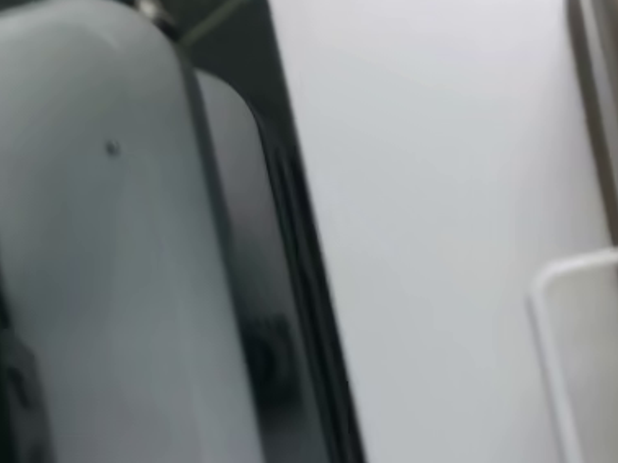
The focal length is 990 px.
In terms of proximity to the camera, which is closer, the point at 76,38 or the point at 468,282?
the point at 468,282

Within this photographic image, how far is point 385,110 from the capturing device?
37.3cm

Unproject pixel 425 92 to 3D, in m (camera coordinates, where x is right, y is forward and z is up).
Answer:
(0.044, 0.370, 0.052)

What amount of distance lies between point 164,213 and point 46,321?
0.295ft

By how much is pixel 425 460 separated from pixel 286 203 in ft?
1.455

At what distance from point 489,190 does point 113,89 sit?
0.295m

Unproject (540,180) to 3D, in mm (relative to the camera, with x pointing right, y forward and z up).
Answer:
(84, 358, 18)

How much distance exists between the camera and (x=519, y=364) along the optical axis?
35.5cm

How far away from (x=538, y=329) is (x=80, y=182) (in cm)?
31.4

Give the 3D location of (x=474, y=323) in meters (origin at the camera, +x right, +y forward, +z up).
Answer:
(0.060, 0.359, -0.033)

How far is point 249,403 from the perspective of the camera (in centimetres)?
57.1

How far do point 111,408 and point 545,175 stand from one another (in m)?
0.305

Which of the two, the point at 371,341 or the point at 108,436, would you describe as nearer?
the point at 371,341

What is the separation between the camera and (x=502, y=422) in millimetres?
355

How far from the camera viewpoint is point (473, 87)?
0.366 meters

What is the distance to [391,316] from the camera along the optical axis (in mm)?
365

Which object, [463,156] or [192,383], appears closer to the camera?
[463,156]

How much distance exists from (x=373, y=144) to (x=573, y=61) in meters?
0.078

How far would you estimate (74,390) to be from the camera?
1.857 feet

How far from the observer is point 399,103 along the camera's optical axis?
0.372 metres

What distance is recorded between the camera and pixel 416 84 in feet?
1.217
